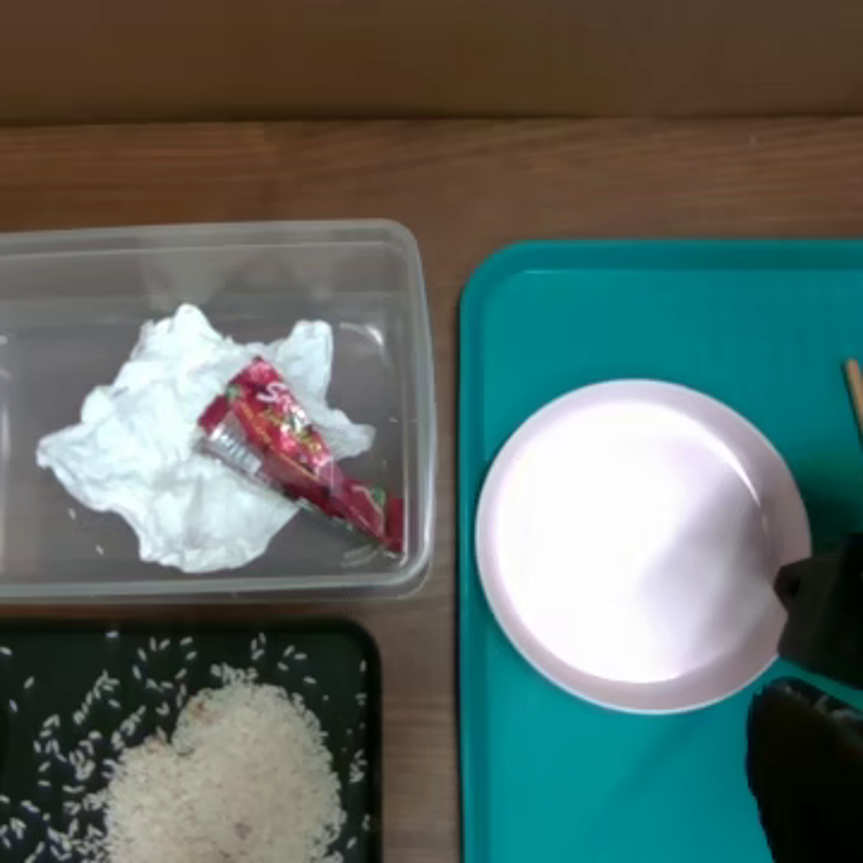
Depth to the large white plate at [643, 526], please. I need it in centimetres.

~45.8 centimeters

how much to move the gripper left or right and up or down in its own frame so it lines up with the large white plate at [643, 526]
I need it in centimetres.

right 15.4 centimeters; down 17.9 centimeters

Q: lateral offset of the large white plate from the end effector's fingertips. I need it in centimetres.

right 15.4 centimeters

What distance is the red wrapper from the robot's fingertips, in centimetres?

~33.9 centimeters

